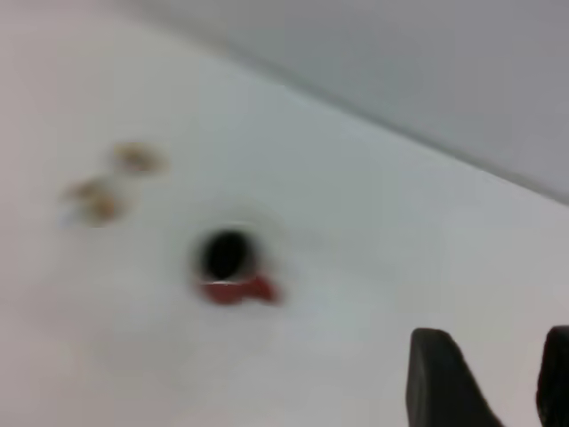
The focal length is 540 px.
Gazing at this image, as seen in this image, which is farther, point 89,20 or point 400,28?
point 89,20

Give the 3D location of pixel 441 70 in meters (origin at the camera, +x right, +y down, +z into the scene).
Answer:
(0.208, -0.190, 0.700)

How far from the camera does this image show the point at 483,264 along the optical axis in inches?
28.34

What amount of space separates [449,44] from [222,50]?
0.342m

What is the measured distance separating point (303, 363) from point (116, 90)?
1.576 ft

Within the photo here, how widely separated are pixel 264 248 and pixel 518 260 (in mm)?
338

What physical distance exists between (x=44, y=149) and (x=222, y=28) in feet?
1.025

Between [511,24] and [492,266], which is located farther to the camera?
[492,266]

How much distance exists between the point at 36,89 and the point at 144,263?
0.325 m

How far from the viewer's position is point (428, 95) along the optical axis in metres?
0.744

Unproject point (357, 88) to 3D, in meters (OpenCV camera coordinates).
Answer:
(0.114, -0.189, 0.789)

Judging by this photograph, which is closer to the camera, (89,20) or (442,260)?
(442,260)

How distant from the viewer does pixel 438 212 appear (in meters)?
0.749

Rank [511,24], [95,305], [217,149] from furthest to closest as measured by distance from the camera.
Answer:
[217,149] → [95,305] → [511,24]

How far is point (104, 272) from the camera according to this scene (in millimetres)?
703

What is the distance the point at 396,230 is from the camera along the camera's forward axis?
0.737 metres

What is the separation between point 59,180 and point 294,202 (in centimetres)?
32.6

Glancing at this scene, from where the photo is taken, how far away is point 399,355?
671mm

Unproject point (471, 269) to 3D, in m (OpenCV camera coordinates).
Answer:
(0.253, 0.067, 0.717)

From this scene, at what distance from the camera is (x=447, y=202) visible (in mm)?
756

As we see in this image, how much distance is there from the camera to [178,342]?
672mm

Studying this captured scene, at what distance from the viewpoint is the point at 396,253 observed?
0.724m

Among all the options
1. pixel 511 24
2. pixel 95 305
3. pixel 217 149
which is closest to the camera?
pixel 511 24
